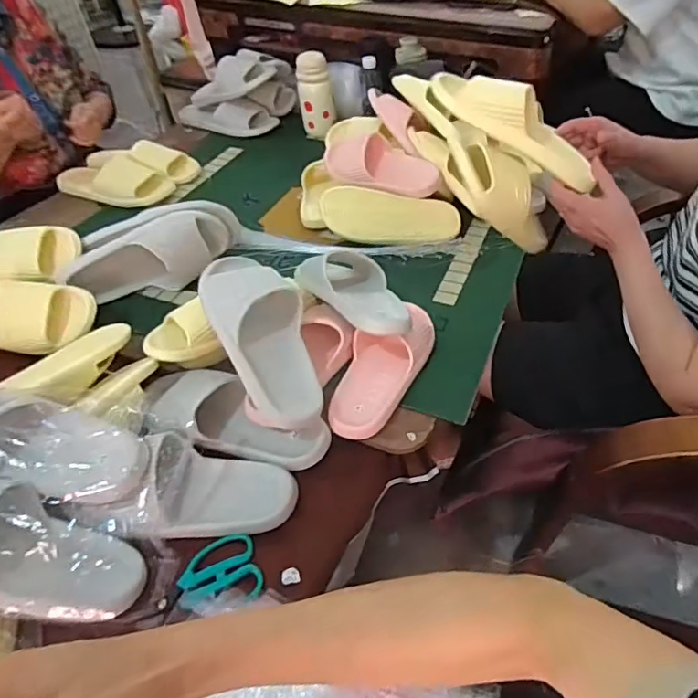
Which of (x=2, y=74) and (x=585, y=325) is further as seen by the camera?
(x=2, y=74)

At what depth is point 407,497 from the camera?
117.2cm

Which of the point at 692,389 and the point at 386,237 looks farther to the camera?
the point at 386,237

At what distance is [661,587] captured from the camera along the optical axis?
42.61 inches

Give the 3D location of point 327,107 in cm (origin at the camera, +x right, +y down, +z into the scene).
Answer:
(-4.7, -62.9, 139.5)

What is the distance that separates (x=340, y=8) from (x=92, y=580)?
4.509ft

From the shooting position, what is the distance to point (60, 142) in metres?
1.413

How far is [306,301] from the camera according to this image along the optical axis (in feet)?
2.860

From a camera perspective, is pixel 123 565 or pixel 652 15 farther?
pixel 652 15

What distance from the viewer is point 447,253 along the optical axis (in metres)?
1.013

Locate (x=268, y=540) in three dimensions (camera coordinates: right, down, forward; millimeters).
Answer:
(-92, 231, 672)

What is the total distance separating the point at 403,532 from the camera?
1.169 meters

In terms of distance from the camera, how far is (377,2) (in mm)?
1370

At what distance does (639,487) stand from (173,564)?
1.994 feet

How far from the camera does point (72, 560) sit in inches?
24.03

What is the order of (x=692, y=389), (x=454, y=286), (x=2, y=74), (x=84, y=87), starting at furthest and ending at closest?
(x=84, y=87) → (x=2, y=74) → (x=454, y=286) → (x=692, y=389)

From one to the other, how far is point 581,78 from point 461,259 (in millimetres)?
929

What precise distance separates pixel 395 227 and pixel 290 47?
85.6 centimetres

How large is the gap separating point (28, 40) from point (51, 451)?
1187mm

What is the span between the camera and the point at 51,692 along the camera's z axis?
10.45 inches

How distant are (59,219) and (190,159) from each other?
316 millimetres

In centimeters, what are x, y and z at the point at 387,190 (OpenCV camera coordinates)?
(8.3, -31.6, 105.1)

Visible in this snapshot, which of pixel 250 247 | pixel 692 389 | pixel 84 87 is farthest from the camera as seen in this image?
pixel 84 87
